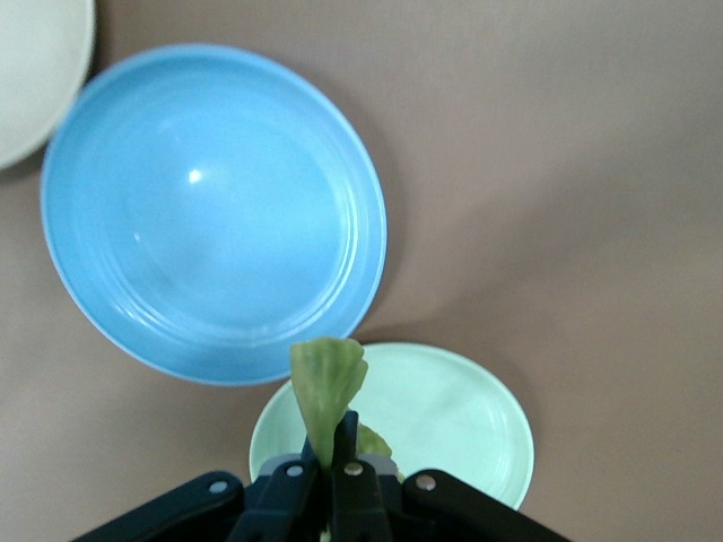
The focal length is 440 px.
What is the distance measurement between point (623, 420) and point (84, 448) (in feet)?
1.332

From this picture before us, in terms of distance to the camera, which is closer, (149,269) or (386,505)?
(386,505)

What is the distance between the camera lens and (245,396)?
315 mm

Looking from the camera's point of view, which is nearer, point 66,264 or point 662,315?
point 66,264

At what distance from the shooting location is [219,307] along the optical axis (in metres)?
0.285

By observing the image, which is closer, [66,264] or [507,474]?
[66,264]

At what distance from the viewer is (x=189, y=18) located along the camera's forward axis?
0.784 ft

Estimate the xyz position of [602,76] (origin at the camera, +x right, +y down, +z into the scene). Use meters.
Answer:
(0.135, -0.112, 0.246)

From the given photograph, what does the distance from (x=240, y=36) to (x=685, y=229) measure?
29.2 centimetres

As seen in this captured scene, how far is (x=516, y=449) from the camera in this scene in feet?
0.988

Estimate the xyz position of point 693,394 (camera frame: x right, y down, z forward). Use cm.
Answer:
(23.2, 8.6, 30.6)

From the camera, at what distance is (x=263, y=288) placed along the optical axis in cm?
28.0

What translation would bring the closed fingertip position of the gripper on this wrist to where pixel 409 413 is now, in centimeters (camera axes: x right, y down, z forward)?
(4.2, 3.9, 14.1)

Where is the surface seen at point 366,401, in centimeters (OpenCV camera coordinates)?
(0.2, 8.9, 30.1)

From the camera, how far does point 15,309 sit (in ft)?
0.975

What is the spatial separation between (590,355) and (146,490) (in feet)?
1.165

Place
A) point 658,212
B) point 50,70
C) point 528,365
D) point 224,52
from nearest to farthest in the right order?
point 224,52 → point 50,70 → point 658,212 → point 528,365

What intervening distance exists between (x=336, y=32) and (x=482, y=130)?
3.94 inches

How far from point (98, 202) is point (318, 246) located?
13.3cm

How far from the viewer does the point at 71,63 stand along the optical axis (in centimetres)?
24.0

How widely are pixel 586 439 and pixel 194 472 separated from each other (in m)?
0.299

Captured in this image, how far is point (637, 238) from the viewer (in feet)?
0.904

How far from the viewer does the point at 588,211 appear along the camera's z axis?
0.271 metres

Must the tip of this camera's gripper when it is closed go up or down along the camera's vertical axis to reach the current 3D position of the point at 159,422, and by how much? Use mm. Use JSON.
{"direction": "down", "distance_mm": 53}

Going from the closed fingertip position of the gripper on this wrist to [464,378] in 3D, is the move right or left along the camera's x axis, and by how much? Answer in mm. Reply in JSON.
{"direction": "right", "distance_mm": 77}

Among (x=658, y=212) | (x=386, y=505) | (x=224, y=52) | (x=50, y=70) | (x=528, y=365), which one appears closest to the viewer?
(x=386, y=505)

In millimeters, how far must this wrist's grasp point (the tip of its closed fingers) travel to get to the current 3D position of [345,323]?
110
